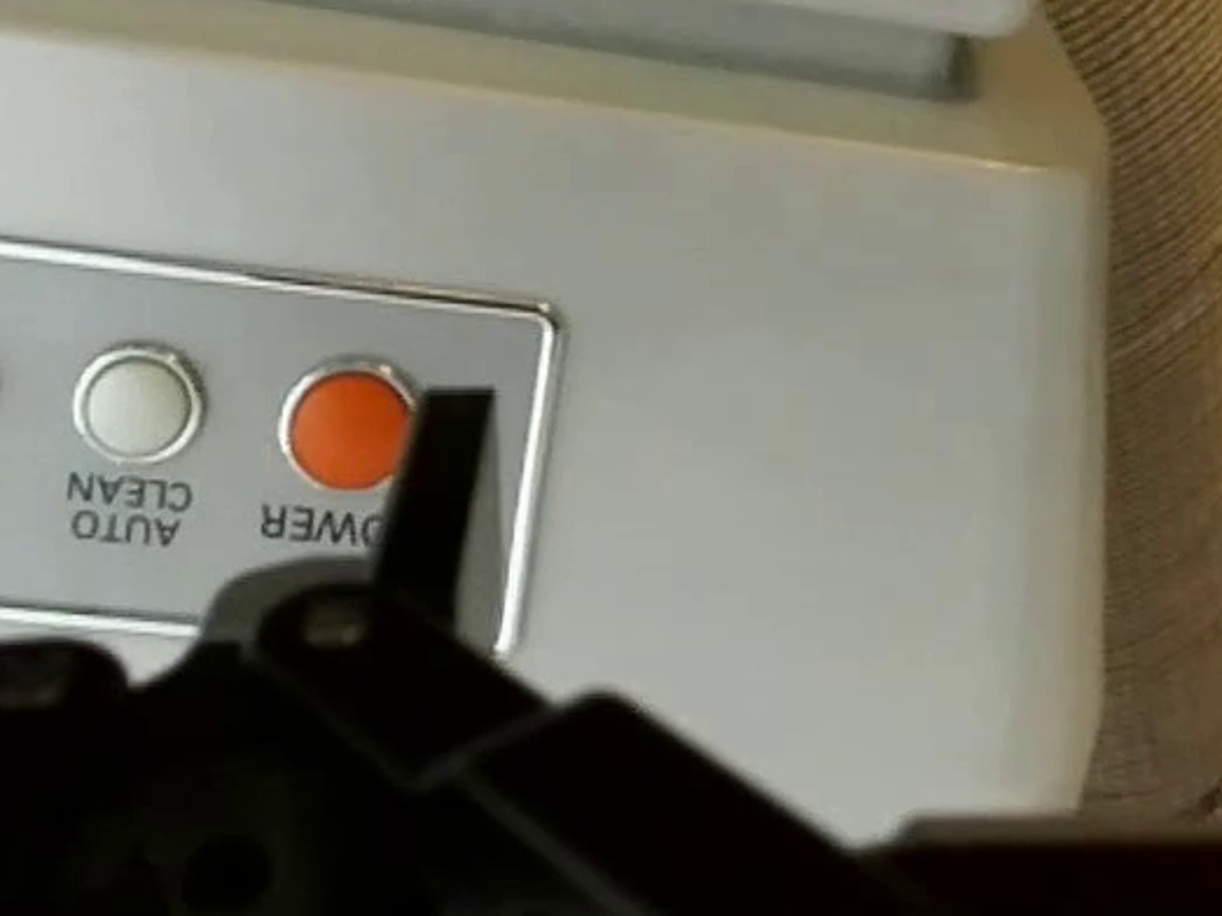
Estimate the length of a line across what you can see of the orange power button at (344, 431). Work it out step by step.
Physical size ≈ 1.6 cm
Endpoints: (338, 488), (352, 368)
Size in the image = √((352 − 338)² + (488 − 368)²) = 121 px
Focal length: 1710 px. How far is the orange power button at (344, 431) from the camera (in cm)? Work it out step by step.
Depth = focal length × physical size ÷ size in the image = 1710 × 1.6 ÷ 121 = 22.6 cm
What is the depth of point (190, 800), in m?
0.111
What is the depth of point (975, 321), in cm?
23.1
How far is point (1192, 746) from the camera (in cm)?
56.3
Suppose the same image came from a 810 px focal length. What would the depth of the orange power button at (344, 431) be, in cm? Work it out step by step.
Depth = focal length × physical size ÷ size in the image = 810 × 1.6 ÷ 121 = 10.7 cm
